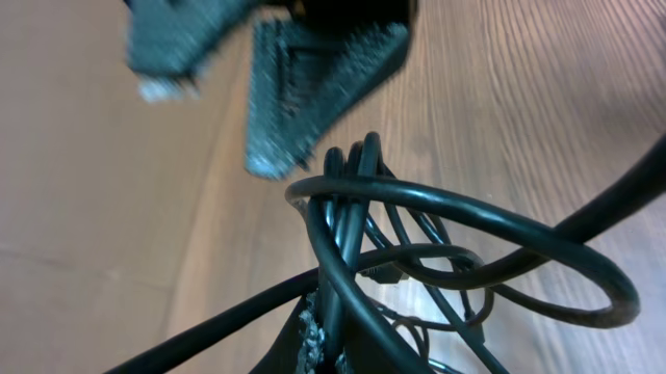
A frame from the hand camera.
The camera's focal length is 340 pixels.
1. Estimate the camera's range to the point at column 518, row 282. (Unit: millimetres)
approximately 363 millimetres
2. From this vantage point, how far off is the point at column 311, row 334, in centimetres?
approximately 7 centimetres
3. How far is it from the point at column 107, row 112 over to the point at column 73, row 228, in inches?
approximately 7 inches
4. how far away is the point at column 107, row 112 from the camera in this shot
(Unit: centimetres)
approximately 52 centimetres
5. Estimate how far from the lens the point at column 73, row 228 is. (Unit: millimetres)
approximately 463 millimetres
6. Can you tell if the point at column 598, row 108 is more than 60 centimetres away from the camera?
no
